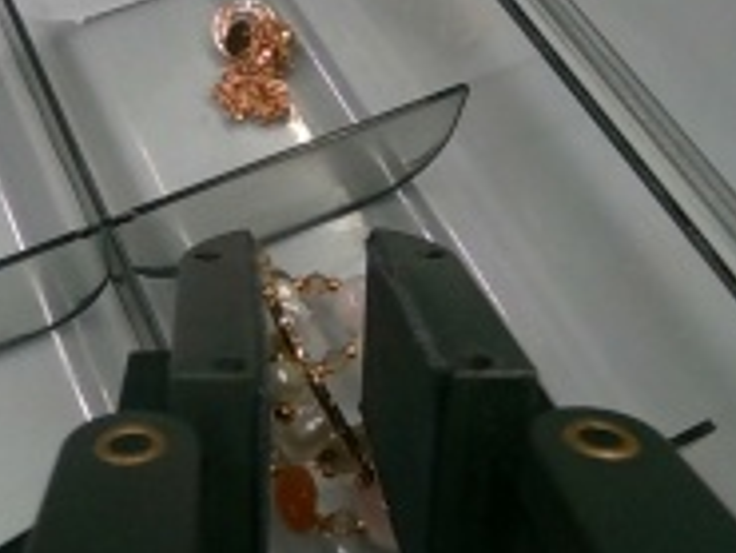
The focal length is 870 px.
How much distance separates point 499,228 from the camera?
0.152 metres

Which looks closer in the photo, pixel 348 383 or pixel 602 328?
pixel 348 383

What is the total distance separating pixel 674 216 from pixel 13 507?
120mm

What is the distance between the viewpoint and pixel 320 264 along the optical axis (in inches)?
5.74

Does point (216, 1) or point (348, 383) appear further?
point (216, 1)

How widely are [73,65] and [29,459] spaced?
0.247 feet

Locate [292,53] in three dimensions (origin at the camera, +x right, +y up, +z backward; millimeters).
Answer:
(-15, 42, -163)

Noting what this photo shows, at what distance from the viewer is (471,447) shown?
7.4cm

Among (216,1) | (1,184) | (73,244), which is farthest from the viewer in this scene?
(216,1)

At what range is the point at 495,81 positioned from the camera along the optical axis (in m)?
0.165

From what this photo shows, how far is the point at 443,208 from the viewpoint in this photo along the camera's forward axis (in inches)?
6.00

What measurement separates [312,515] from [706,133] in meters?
0.104

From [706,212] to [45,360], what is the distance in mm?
117

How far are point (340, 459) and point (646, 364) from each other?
5.6 centimetres

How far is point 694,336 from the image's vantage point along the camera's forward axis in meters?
0.151

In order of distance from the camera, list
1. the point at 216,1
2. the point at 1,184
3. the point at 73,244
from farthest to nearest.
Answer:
the point at 216,1 → the point at 1,184 → the point at 73,244

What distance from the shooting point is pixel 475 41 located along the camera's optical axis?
6.00 inches

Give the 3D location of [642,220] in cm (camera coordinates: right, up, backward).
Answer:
(4.7, 1.0, -15.9)

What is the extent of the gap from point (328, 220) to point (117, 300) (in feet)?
0.126

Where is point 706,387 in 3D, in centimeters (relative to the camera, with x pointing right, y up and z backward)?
(5.3, -1.7, -14.7)

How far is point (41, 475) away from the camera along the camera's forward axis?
0.408 ft

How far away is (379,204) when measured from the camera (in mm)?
152

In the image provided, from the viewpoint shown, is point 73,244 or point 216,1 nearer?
point 73,244
